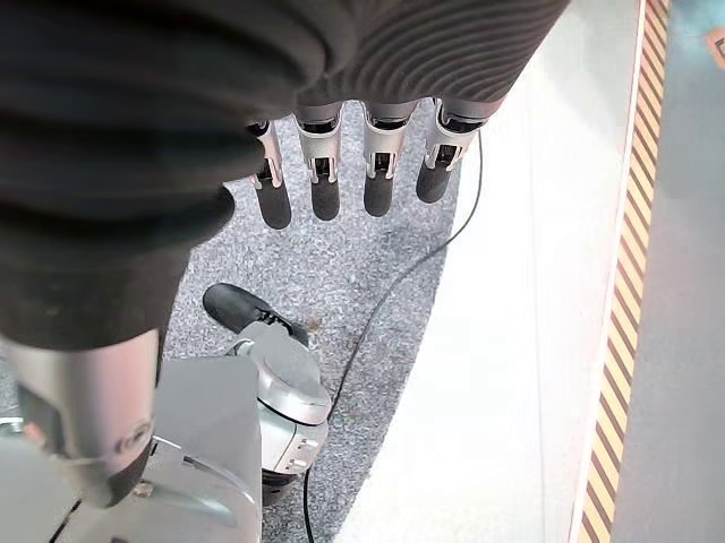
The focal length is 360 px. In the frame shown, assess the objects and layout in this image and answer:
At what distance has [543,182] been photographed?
2.667 feet

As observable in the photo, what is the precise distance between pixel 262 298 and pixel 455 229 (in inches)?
16.30

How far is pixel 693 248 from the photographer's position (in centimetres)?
88.6

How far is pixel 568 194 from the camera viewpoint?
0.824 meters

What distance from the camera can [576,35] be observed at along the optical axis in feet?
3.013

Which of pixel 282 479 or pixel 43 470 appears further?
pixel 282 479

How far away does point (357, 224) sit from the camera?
684mm

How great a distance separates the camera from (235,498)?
0.174m

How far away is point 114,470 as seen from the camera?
0.235 ft

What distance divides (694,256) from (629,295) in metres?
0.249

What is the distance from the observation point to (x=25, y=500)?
0.445 ft

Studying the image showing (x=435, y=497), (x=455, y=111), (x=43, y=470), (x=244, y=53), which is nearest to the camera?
(x=244, y=53)

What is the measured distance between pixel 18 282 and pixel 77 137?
1.9 centimetres

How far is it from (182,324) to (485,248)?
60.3 cm

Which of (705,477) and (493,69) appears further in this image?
(705,477)

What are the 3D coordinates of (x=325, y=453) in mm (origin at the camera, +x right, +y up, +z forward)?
(-37, -280, 617)

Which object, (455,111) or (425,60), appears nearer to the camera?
(425,60)

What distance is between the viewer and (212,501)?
162mm

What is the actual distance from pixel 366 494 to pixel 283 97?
68.9cm

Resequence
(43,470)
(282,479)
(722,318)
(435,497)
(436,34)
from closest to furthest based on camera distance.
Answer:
(436,34) < (43,470) < (282,479) < (435,497) < (722,318)

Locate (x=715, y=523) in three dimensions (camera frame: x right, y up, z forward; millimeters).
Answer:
(839, -528, 784)

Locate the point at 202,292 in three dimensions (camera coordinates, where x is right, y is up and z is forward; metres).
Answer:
(-0.247, -0.002, 0.603)

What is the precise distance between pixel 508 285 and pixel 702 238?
602 millimetres
